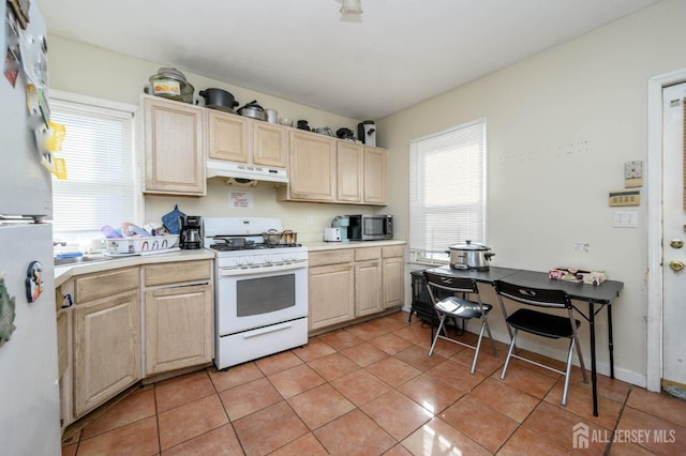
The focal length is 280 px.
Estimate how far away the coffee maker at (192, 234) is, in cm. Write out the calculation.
Edge pixels: (190, 215), (190, 249)
Physical size ≈ 30.9 cm
Size in pixels = 249 - 215 = 34 px
Distance = focal length · physical size / size in pixels = 280 · 30.9 / 34 = 254.5 cm
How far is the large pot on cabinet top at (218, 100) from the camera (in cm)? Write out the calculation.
Edge pixels: (199, 94), (239, 103)
Physical size ≈ 38.3 cm
Size in pixels = √((239 - 199)² + (103 - 94)²) = 41 px
Distance = focal length · physical size / size in pixels = 280 · 38.3 / 41 = 261.6 cm
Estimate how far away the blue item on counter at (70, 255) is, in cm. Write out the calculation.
Edge pixels: (54, 256), (83, 254)
Physical size ≈ 19.5 cm
Size in pixels = √((83 - 54)² + (256 - 254)²) = 29 px
Distance = focal length · physical size / size in pixels = 280 · 19.5 / 29 = 188.3 cm
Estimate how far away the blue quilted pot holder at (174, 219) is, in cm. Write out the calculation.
Edge pixels: (165, 229), (183, 212)
Physical size ≈ 23.0 cm
Size in pixels = √((183 - 165)² + (229 - 212)²) = 25 px
Distance = focal length · physical size / size in pixels = 280 · 23.0 / 25 = 257.6 cm
